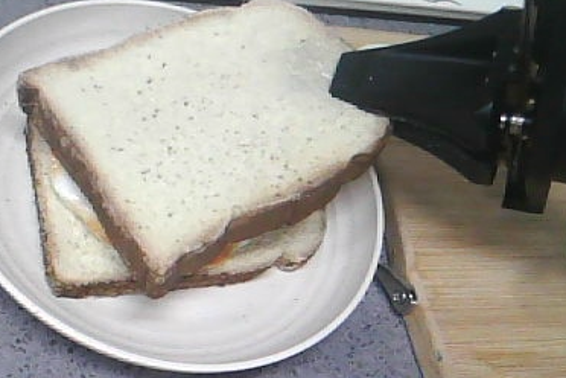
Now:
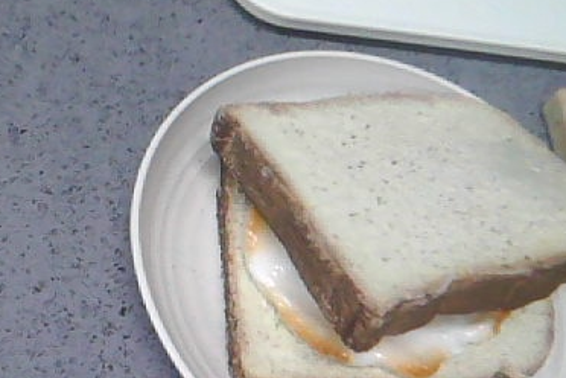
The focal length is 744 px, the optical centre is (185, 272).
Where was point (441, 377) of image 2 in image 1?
[232, 264]
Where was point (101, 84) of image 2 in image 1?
out of view
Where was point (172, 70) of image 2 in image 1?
out of view
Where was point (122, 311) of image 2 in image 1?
out of view
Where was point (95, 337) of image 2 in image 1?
out of view
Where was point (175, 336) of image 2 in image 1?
out of view
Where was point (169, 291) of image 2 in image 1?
out of view
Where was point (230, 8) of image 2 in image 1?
out of view
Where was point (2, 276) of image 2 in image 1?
out of view
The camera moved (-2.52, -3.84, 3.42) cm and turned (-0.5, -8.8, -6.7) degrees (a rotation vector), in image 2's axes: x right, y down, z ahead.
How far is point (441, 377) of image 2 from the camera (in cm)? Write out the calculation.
Same point in image 1: (232, 264)
Lens distortion: small
Without the rotation = (232, 264) rotated by (0.5, 8.8, 6.7) degrees = (350, 270)
Shift in y = 270 - 377 = -107 px
Pixels from centre = 270 - 272 = -2 px
Depth = (focal length * move down - pixels from centre * move ahead) / shift = (744 * (-3.84) - (-2) * 3.42) / (-107) = (-2856.96 - (-6.84)) / (-107) = -2850.12 / (-107) = 26.6 cm
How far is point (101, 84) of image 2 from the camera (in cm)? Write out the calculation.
Same point in image 1: out of view, so can't triangulate
Depth: about 32.8 cm
